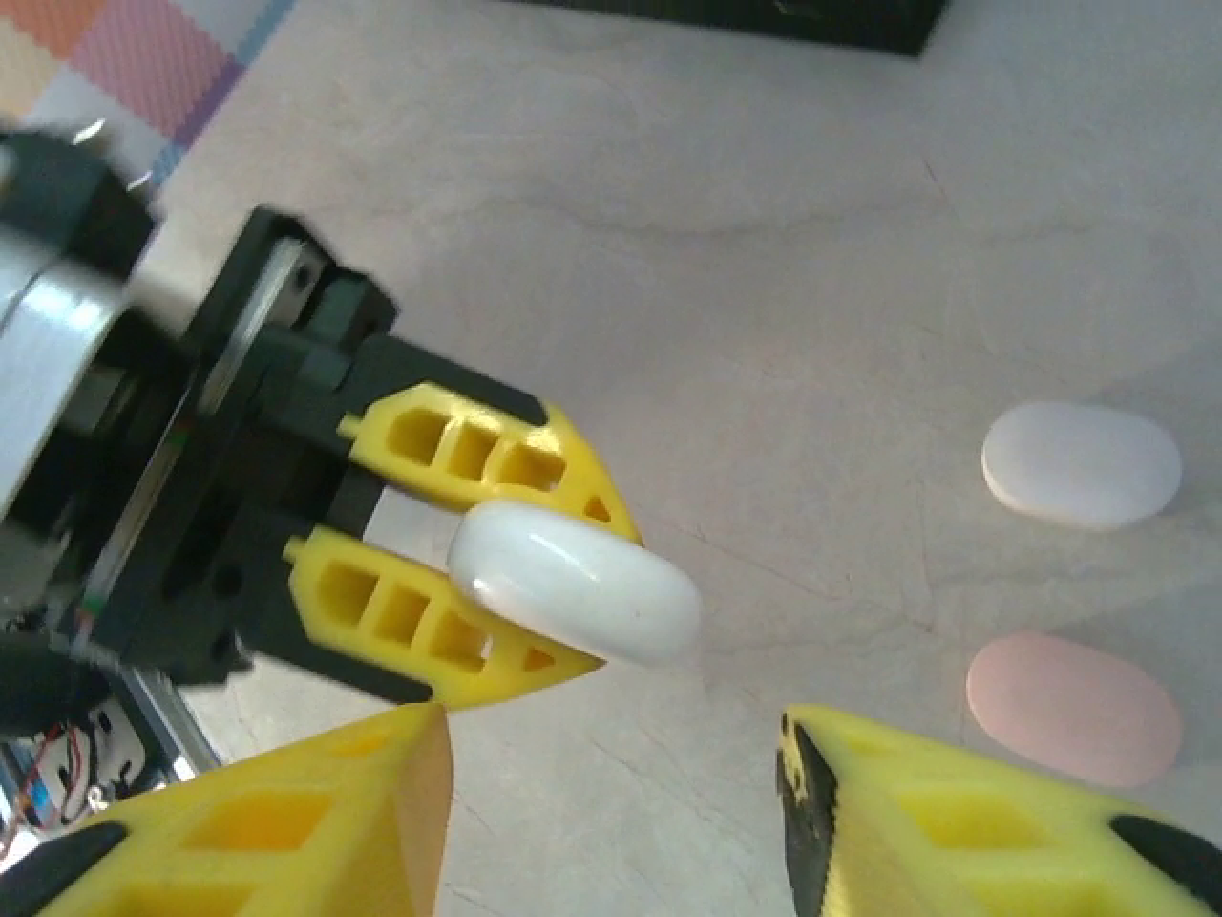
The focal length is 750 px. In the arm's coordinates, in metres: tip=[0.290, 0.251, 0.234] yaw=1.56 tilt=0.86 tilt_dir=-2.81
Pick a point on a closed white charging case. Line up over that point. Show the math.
Closed white charging case: at (575, 579)
Spot straight below the gripper: (824, 730)
Error right in the picture ~ -0.014 m
Error up in the picture ~ 0.026 m
Picture right, in the arm's axes = (cos(yaw), sin(yaw)) = (cos(1.56), sin(1.56)) = (0.011, 1.000)
Picture up, in the arm's axes = (-sin(yaw), cos(yaw)) = (-1.000, 0.011)
Move = error right * picture right + error up * picture up = -0.014 * (0.011, 1.000) + 0.026 * (-1.000, 0.011) = (-0.026, -0.014) m
Target = tip + move = (0.290, 0.251) + (-0.026, -0.014) = (0.264, 0.237) m
Distance to move = sqrt((-0.026)**2 + (-0.014)**2) = 0.030 m
Lined up already (within 0.02 m)? 0.030 >= 0.02, so no
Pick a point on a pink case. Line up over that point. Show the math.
Pink case: at (1074, 709)
Spot straight below the gripper: (824, 730)
Error right in the picture ~ 0.082 m
Error up in the picture ~ 0.006 m
Picture right, in the arm's axes = (cos(yaw), sin(yaw)) = (cos(1.56), sin(1.56)) = (0.011, 1.000)
Picture up, in the arm's axes = (-sin(yaw), cos(yaw)) = (-1.000, 0.011)
Move = error right * picture right + error up * picture up = 0.082 * (0.011, 1.000) + 0.006 * (-1.000, 0.011) = (-0.005, 0.082) m
Target = tip + move = (0.290, 0.251) + (-0.005, 0.082) = (0.285, 0.333) m
Distance to move = sqrt((-0.005)**2 + 0.082**2) = 0.082 m
Lined up already (within 0.02 m)? 0.082 >= 0.02, so no
